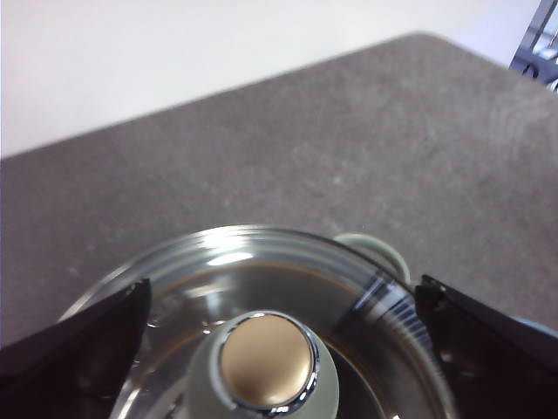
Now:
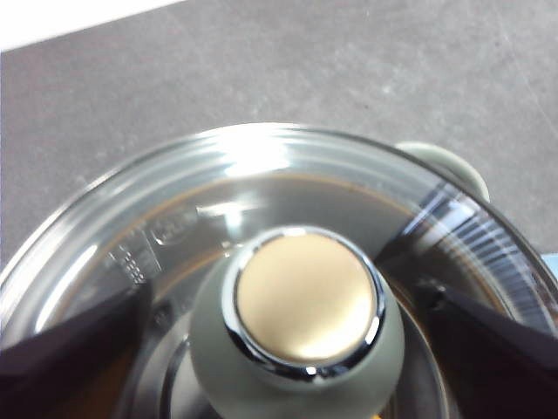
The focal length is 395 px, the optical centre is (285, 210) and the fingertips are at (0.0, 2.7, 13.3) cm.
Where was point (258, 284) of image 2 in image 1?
[235, 353]
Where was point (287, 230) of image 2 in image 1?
[253, 314]
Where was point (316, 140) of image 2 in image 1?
[277, 237]
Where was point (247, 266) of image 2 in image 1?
[226, 341]
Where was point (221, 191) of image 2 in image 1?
[204, 281]
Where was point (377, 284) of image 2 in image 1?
[314, 349]
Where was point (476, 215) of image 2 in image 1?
[406, 297]
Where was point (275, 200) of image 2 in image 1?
[245, 286]
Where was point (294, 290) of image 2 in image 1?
[259, 356]
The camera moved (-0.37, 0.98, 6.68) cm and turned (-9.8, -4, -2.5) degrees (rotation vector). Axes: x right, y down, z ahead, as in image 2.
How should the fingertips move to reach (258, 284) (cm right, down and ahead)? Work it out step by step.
Same point in image 1: (235, 353)
Lens distortion: small
Corrected for the turn = (235, 353) rotated by (9.8, 4, 2.5) degrees = (260, 278)
Disparity in y = 278 - 284 = -6 px, too small to triangulate
Depth ≈ 11.3 cm
Right of the camera = (x - centre x) · depth / focal length = (258 - 285) · 11.3 / 395 = -0.8 cm
Down from the camera = (y - centre y) · depth / focal length = (284 - 210) · 11.3 / 395 = 2.1 cm
Offset = (right, down, depth) - fingertips = (-0.8, 2.1, 11.3) - (0.0, 2.7, 13.3) = (-0.8, -0.6, -2.0) cm
If I closed now, would that point be between the fingertips? maybe
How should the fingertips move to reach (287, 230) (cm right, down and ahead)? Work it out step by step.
Same point in image 1: (253, 314)
Lens distortion: small, but the shift is too small to rely on once the turn is undone
Depth ≈ 12.6 cm
Right of the camera = (x - centre x) · depth / focal length = (287 - 285) · 12.6 / 395 = 0.1 cm
Down from the camera = (y - centre y) · depth / focal length = (230 - 210) · 12.6 / 395 = 0.6 cm
Offset = (right, down, depth) - fingertips = (0.1, 0.6, 12.6) - (0.0, 2.7, 13.3) = (0.1, -2.1, -0.7) cm
If I closed now, would that point be between the fingertips? no
